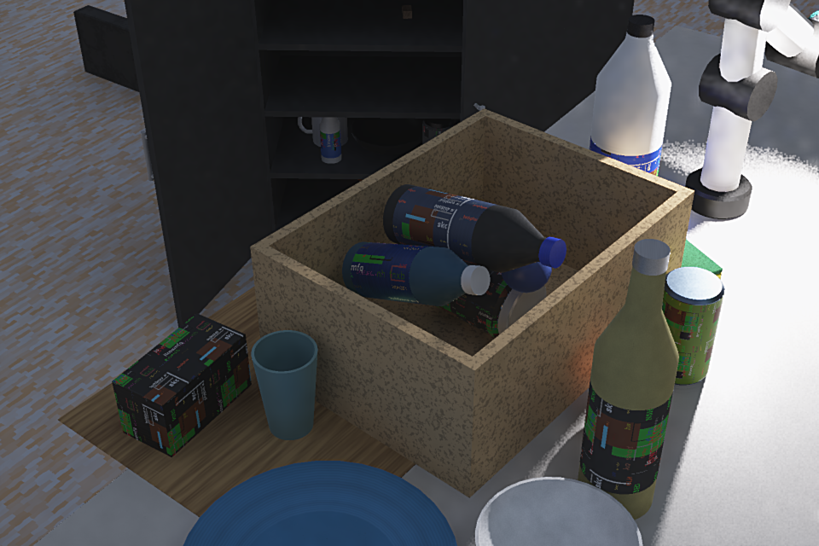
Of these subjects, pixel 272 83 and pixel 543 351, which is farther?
pixel 272 83

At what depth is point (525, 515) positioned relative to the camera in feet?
3.528

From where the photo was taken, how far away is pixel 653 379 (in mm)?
976

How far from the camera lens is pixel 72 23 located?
3.903 meters

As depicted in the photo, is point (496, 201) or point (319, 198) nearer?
point (496, 201)

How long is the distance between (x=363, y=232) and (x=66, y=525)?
455 millimetres

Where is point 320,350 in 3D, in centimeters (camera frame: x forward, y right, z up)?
(116.8, -9.4, -8.1)

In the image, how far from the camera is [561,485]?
3.540 ft

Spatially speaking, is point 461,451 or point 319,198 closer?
point 461,451

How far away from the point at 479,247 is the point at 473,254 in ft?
0.046

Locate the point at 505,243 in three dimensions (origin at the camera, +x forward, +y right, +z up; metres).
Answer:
(1.141, 0.099, 0.030)

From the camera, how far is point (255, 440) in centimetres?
117.5

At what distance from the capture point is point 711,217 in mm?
1511

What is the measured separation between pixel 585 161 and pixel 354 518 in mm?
513

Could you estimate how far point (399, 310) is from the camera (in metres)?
1.346

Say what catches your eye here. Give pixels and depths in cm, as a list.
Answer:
- can (693, 319): 118.3 cm
- bottle (468, 229): 116.2 cm

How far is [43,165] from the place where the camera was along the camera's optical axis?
3.129m

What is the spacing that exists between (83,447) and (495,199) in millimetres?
1193
